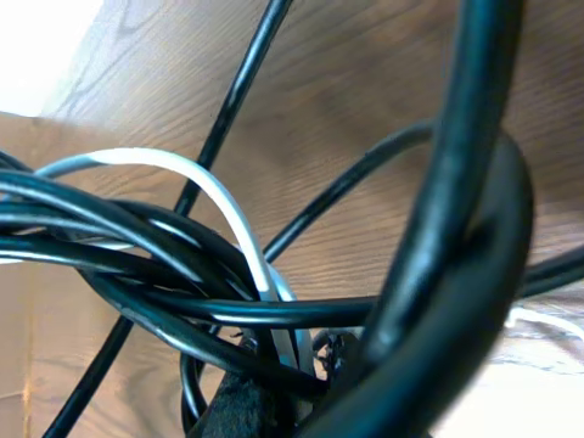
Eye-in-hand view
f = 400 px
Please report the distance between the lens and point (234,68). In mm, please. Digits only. 320
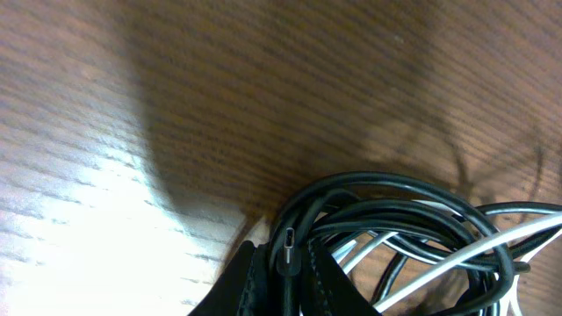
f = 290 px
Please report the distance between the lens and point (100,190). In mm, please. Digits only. 92
